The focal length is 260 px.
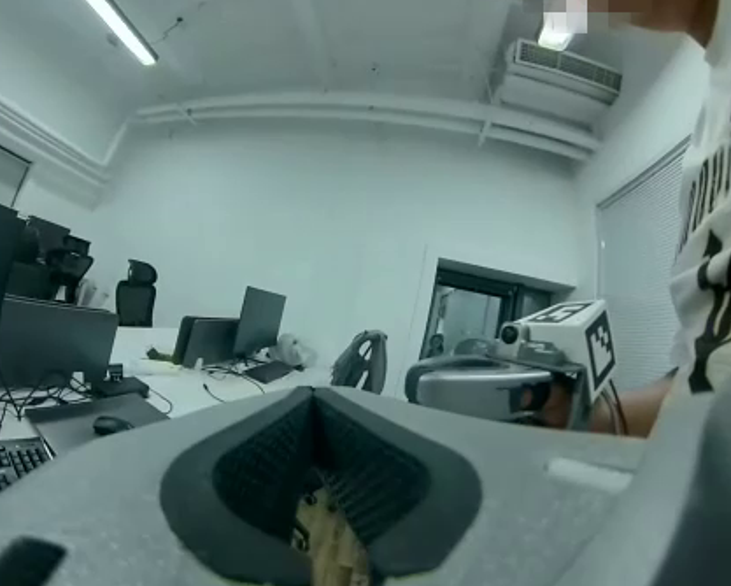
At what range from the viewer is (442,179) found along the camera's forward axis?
2.16 metres

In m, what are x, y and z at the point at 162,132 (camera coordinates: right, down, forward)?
(-2.567, -2.063, 2.381)

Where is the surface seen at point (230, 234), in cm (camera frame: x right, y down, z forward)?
(-123.2, -53.1, 217.2)

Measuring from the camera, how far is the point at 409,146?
7.259ft

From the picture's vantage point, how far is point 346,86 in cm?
228.3

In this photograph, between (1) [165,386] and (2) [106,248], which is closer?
(1) [165,386]

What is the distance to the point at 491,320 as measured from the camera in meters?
2.37

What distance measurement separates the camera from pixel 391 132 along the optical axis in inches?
88.08

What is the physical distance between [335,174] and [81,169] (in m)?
3.26

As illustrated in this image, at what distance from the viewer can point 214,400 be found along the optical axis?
89.3 centimetres

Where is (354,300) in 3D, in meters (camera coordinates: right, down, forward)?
(-0.080, 0.063, 2.074)

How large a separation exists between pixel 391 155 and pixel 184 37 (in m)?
2.46

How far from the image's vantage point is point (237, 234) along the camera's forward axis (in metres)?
2.17

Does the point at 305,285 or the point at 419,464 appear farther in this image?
the point at 305,285

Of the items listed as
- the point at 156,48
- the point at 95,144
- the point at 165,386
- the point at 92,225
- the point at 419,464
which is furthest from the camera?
the point at 92,225

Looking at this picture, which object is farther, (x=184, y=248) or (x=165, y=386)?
(x=184, y=248)

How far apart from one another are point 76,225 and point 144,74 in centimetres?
216.8

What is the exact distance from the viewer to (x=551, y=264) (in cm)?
204.5

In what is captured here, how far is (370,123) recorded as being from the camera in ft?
7.41

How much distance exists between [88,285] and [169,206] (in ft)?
4.78

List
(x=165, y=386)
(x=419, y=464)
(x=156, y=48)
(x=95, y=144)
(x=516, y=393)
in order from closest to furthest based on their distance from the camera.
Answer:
(x=419, y=464) < (x=516, y=393) < (x=165, y=386) < (x=156, y=48) < (x=95, y=144)

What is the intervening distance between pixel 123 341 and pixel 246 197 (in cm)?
170.3

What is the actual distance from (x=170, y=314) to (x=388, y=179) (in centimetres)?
239.2
